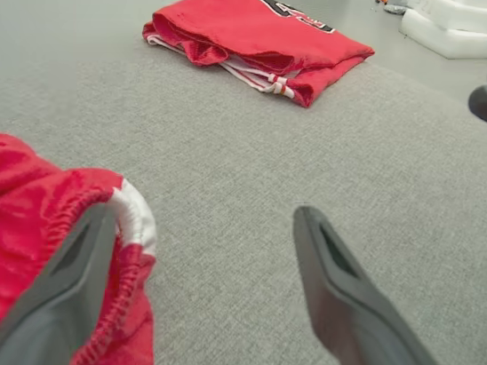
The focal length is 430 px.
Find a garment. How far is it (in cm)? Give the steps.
Pixel: (239, 31)
Opposite edges: (170, 5), (342, 75)
Size in pixels = sqrt((342 - 170)^2 + (75 - 5)^2) = 186 px
Real size ≈ 17.8 cm
Distance from the camera = focal length * real size / size in pixels = 430 * 17.8 / 186 = 41.2 cm
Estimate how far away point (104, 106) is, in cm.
31.5
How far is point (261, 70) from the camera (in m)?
0.38
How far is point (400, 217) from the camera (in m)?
0.27
